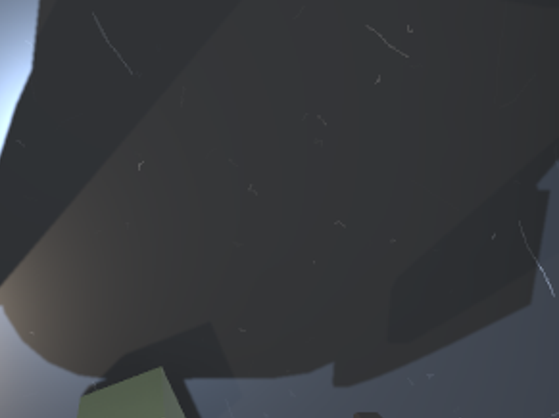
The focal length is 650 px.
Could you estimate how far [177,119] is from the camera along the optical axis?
12.4 cm

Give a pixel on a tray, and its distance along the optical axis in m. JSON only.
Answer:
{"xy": [187, 160], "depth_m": 0.127}

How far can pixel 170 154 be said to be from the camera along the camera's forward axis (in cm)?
12.6

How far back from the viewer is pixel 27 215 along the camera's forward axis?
0.403 feet

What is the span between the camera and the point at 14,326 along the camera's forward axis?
5.06 inches

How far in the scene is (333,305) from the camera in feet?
0.465

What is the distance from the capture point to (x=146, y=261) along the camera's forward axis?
5.14 inches

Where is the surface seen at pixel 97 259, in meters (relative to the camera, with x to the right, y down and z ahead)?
(-0.037, 0.011, 0.128)

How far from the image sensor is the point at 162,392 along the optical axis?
0.420ft

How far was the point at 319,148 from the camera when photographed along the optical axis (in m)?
0.132
